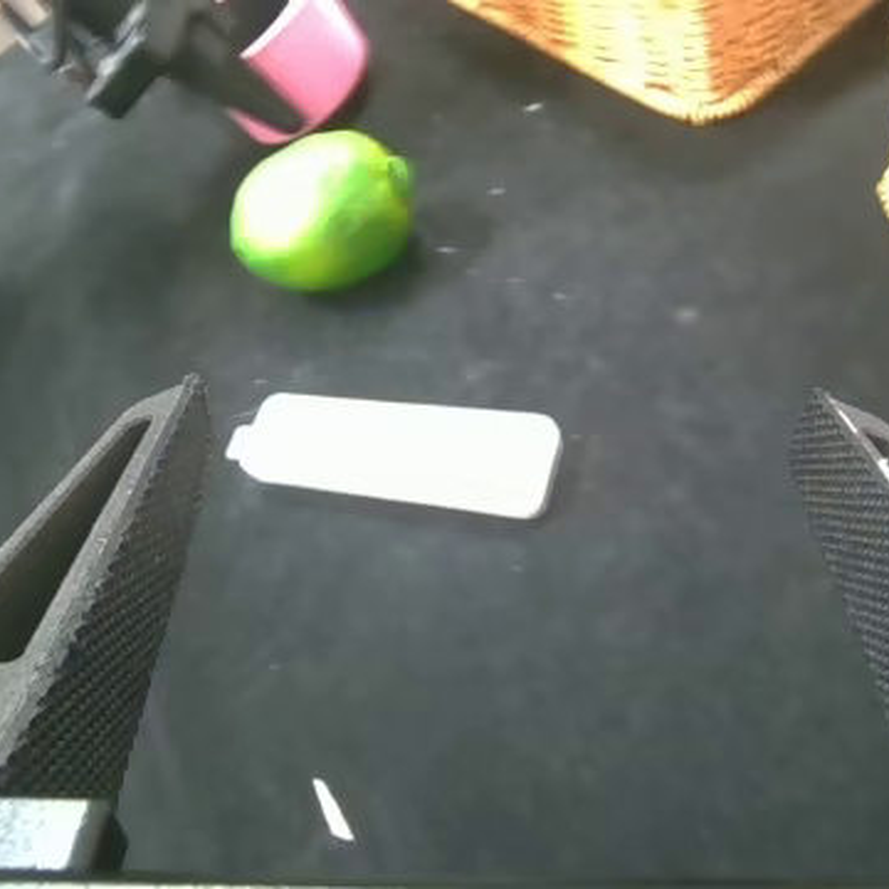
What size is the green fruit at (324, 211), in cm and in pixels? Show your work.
Real size ≈ 7.6 cm
Endpoints: (233, 211), (411, 211)
Size in the image = 411 − 233 = 178 px
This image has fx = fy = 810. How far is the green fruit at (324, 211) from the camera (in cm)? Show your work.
Distance from the camera = focal length × real size ÷ size in the image = 810 × 7.6 ÷ 178 = 34.6 cm
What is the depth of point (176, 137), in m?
0.493
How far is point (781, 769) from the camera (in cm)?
21.7
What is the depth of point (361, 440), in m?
0.316
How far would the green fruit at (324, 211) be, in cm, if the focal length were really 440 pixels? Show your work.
Distance from the camera = focal length × real size ÷ size in the image = 440 × 7.6 ÷ 178 = 18.8 cm
